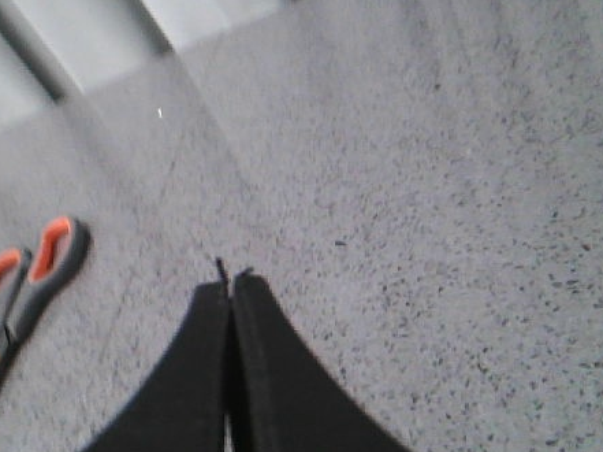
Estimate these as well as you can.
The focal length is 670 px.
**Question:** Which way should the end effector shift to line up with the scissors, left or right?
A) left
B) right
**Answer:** A

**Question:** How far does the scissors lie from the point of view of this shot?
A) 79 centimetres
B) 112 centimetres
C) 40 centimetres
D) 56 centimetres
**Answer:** C

